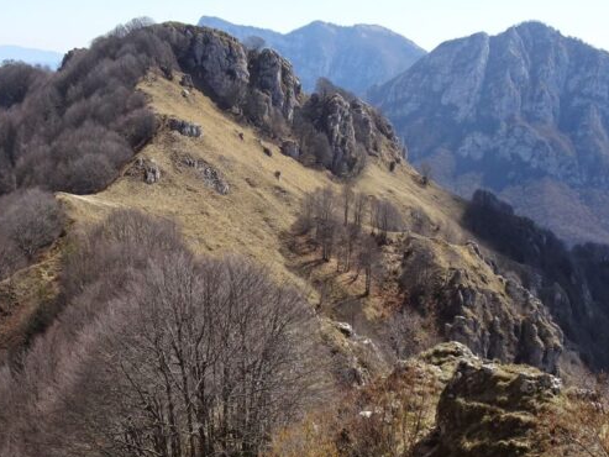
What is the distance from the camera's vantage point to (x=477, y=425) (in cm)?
2620

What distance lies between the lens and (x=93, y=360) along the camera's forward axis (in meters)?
38.2

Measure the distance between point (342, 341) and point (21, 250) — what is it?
4122cm

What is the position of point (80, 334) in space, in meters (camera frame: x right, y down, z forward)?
(-15.12, 7.28, 43.45)

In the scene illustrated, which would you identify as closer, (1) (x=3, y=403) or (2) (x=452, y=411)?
(2) (x=452, y=411)

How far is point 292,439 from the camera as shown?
2807 centimetres

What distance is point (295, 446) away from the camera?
89.3 ft

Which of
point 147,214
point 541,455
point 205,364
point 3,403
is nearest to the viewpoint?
point 541,455

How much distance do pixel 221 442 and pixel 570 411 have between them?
18438 millimetres

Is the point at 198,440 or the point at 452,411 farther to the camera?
the point at 198,440

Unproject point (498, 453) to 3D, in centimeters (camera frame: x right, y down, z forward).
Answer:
(742, 872, 2455)

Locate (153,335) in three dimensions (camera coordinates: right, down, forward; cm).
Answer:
(-804, 580, 3425)

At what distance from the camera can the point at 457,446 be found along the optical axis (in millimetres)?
25940

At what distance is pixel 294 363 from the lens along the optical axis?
122 feet

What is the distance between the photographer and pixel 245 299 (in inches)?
1488

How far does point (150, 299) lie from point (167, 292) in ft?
3.90

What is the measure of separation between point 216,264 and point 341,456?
63.6ft

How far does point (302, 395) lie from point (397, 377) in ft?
19.7

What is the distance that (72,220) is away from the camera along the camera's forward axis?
234 feet

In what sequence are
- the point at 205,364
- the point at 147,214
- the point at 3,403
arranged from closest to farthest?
the point at 205,364 → the point at 3,403 → the point at 147,214

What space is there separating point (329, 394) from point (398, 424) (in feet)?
35.9

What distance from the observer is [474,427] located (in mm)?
26176

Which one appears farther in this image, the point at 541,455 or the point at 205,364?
the point at 205,364
